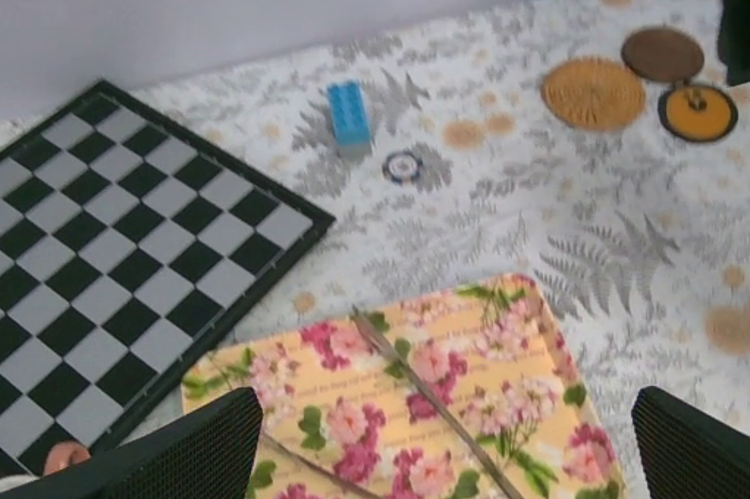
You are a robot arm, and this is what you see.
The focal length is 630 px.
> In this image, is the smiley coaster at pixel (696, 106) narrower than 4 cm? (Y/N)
N
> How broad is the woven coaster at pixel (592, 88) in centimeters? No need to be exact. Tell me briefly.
The width of the woven coaster at pixel (592, 88) is 11 cm.
